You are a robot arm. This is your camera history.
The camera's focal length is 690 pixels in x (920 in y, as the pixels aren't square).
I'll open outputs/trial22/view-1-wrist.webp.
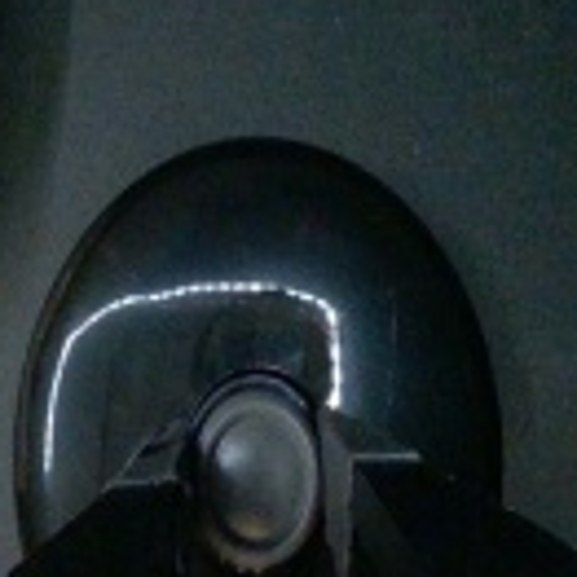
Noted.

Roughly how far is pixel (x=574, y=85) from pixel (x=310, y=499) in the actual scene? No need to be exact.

5 inches

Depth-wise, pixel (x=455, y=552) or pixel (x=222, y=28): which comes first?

pixel (x=455, y=552)

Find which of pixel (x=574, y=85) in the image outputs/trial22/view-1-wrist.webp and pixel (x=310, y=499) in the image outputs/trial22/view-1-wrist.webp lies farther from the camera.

pixel (x=574, y=85) in the image outputs/trial22/view-1-wrist.webp

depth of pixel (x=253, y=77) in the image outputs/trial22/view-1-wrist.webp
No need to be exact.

8 inches

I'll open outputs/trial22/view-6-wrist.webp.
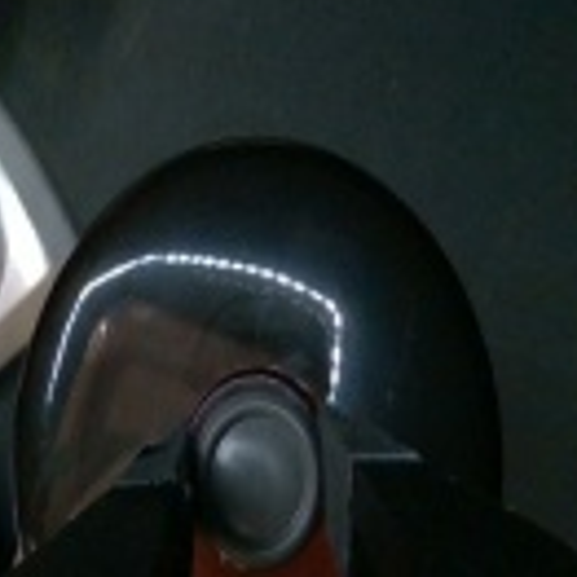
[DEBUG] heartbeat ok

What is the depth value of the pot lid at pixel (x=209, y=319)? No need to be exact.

6 inches

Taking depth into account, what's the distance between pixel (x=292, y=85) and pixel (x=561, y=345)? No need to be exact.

5 inches

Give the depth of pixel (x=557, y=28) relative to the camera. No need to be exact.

11 inches

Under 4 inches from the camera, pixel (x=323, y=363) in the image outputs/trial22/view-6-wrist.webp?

nope

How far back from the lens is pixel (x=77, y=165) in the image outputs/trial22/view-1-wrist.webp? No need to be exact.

8 inches

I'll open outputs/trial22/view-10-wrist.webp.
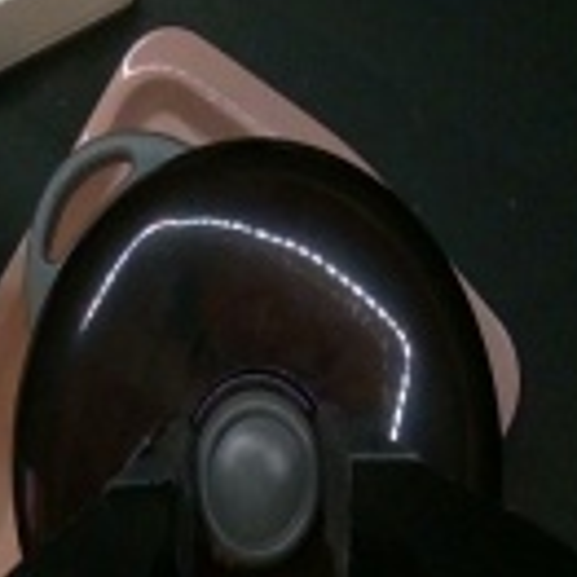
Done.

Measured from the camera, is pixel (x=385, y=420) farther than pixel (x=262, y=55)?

nope

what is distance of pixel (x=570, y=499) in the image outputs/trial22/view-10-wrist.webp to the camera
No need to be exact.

9 inches

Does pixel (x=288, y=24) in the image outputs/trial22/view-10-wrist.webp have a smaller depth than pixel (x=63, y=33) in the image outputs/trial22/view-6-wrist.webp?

yep

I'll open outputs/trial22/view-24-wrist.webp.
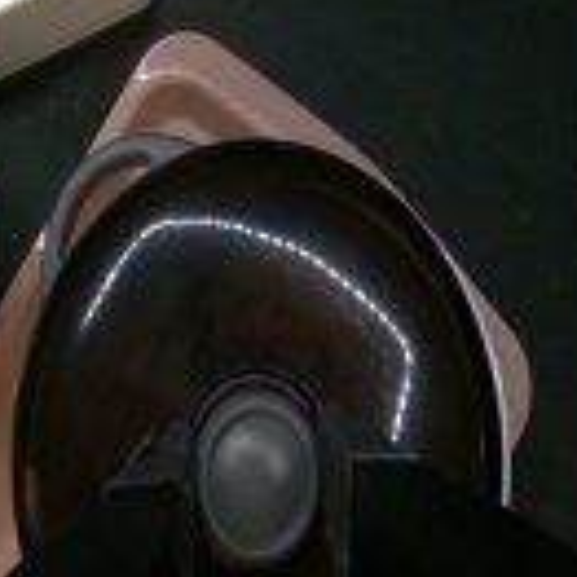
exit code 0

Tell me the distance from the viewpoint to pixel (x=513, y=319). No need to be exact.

10 inches

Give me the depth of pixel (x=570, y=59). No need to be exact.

10 inches

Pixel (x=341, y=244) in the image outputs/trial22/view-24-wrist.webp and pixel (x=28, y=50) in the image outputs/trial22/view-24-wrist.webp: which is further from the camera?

pixel (x=28, y=50) in the image outputs/trial22/view-24-wrist.webp

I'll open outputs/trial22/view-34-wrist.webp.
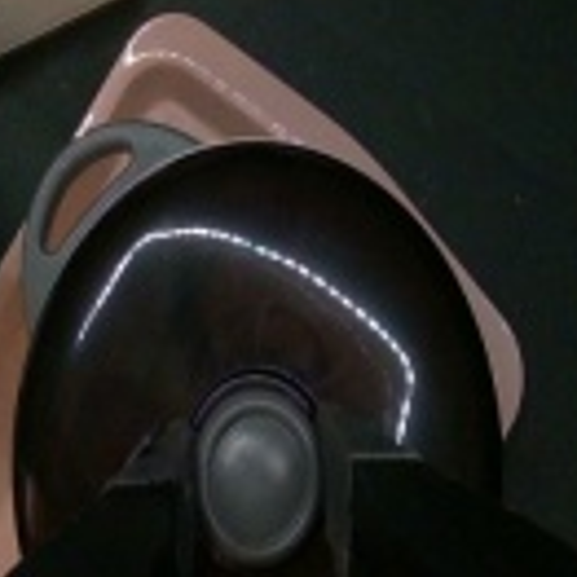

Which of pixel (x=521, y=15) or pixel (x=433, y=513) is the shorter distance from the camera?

pixel (x=433, y=513)

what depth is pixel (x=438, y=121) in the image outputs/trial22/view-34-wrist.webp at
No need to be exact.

10 inches

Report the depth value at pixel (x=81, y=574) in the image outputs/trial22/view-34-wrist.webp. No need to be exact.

3 inches

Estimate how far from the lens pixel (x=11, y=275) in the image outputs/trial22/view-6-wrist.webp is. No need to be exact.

11 inches

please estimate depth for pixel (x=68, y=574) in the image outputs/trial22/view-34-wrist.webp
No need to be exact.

3 inches

